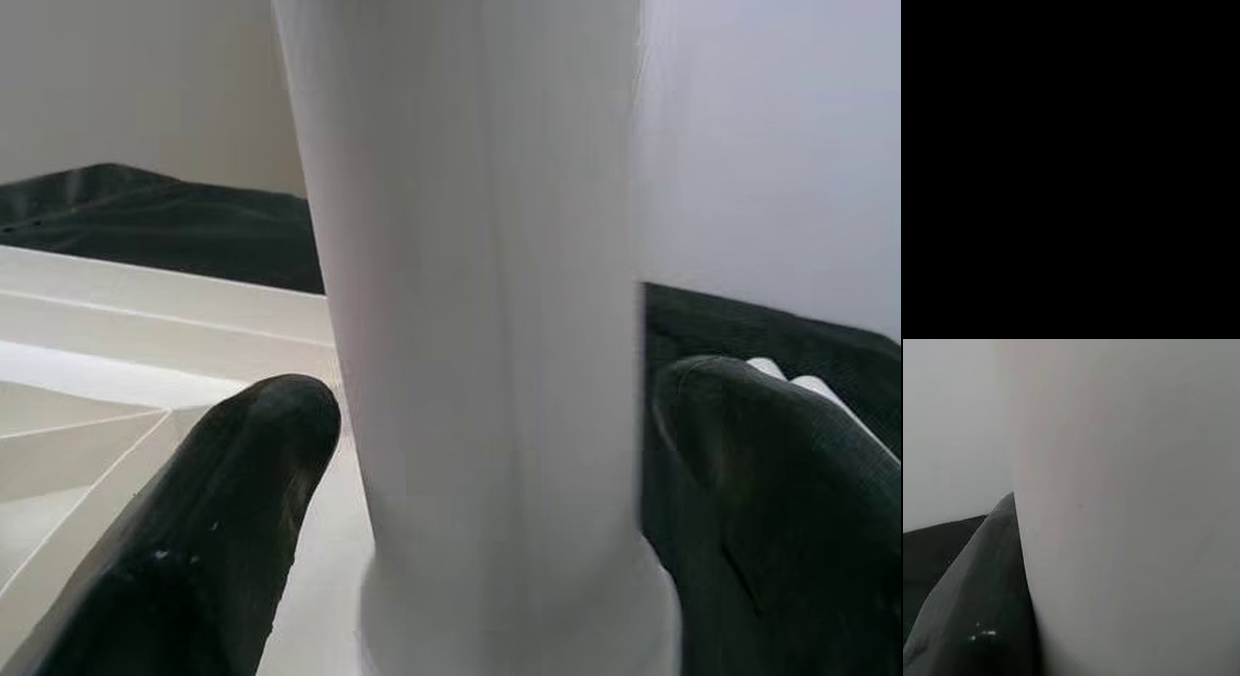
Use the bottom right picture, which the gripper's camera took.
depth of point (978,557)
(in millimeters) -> Roughly 63 millimeters.
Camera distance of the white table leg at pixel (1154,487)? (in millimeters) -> Roughly 51 millimeters.
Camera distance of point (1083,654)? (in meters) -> Roughly 0.060 meters.
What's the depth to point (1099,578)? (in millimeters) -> Roughly 55 millimeters.
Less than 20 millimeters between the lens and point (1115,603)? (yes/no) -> No.
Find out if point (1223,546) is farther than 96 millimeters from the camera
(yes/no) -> No.
